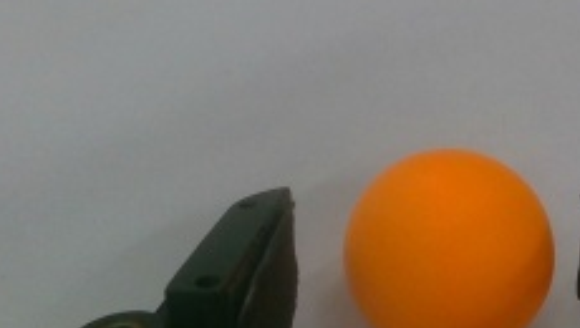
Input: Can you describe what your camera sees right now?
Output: An orange ball sits against a plain grey surface, partly cut off by the bottom of the view. A dark gripper finger reaches in from the bottom, to the left of the ball, and a small piece of something dark shows at the right edge.
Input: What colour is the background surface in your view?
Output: Plain light grey.
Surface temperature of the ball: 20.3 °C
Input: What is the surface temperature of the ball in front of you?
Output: 20.3 °C
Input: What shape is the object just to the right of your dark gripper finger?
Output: It is round, like a sphere.
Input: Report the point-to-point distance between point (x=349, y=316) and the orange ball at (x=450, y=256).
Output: 1.5 in
